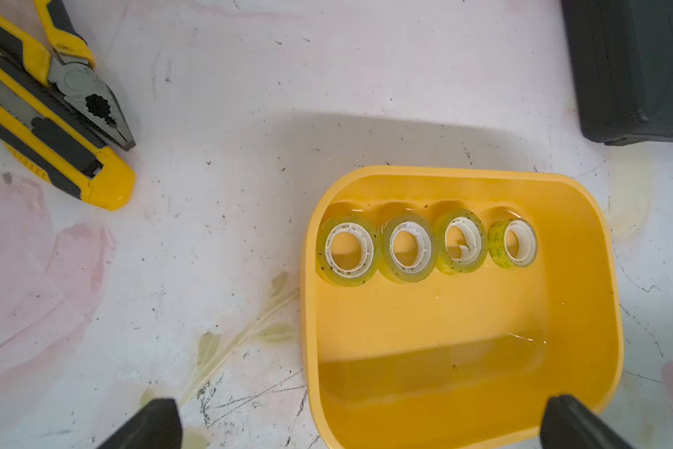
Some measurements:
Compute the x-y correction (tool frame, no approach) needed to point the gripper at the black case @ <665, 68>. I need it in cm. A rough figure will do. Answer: right by 29 / up by 3
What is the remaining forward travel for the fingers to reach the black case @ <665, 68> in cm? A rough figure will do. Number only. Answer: 32
